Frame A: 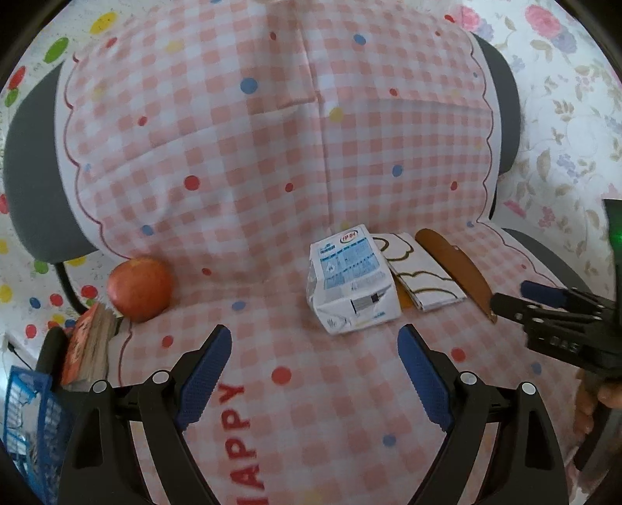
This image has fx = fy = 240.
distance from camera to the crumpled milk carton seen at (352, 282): 0.19 meters
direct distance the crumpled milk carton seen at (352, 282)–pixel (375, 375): 0.08 meters
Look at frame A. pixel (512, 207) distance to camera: 0.46 meters
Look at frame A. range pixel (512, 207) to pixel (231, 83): 0.68 meters
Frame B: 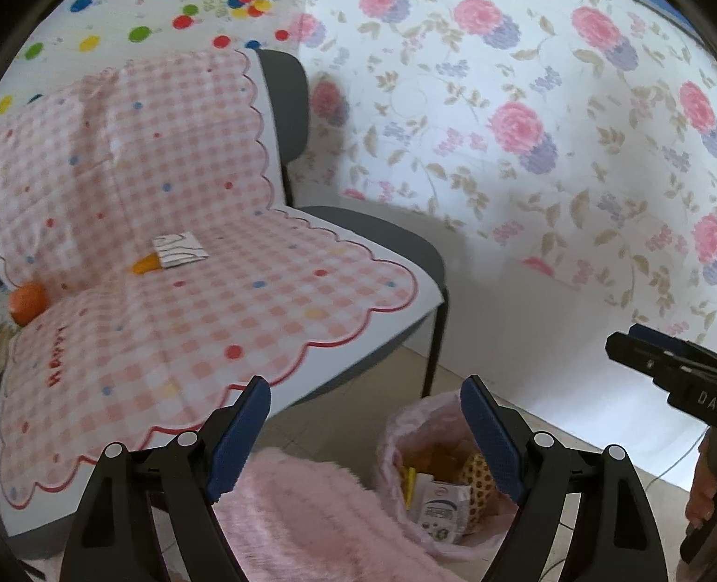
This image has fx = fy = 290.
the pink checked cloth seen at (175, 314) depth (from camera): 0.24 meters
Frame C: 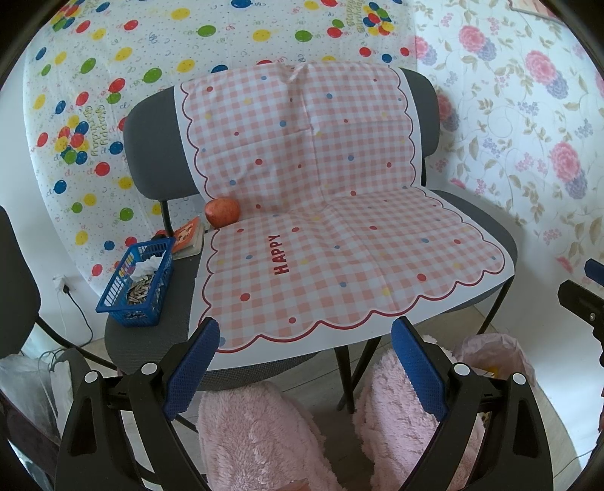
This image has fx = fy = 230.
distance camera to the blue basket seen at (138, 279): 0.33 meters
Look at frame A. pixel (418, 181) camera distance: 0.27 meters
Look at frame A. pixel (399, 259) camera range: 0.24 meters
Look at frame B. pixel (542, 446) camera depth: 0.06 meters
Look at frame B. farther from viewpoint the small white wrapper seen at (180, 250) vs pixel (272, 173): pixel (272, 173)
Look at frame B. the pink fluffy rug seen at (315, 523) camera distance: 0.13 meters
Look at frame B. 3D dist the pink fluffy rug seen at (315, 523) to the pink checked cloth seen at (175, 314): 0.23 meters
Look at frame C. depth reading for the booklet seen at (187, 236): 0.43 meters
